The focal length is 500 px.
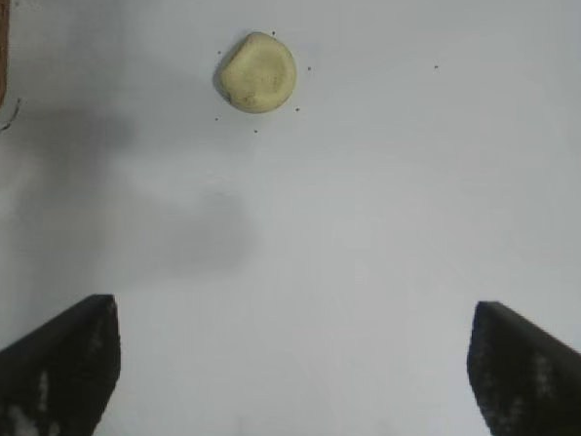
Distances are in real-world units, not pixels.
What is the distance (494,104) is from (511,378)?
1.067 feet

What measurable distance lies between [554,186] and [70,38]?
402 millimetres

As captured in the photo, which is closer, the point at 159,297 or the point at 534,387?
the point at 534,387

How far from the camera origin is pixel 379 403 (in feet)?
1.146

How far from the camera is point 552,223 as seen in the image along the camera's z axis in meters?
0.364

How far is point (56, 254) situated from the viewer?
38.4 centimetres

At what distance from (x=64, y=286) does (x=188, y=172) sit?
12.4cm

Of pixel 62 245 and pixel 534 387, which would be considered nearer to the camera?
pixel 534 387

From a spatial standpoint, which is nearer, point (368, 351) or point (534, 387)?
point (534, 387)

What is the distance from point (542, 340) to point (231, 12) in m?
0.385

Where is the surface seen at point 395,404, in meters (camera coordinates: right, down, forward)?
(0.072, 0.128, 0.348)

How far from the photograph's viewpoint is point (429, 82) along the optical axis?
1.282 ft

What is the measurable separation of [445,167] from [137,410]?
284 mm

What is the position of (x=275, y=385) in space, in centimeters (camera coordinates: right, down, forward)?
(-1.1, 11.8, 35.6)

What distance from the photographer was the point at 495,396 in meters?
0.110

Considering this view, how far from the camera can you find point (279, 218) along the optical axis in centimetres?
37.9

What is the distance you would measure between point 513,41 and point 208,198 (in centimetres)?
27.0

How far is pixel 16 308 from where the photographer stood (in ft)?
1.240

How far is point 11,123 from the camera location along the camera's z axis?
407 mm

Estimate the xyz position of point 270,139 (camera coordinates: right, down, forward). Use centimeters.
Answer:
(-1.6, -6.1, 39.2)

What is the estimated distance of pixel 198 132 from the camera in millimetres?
397
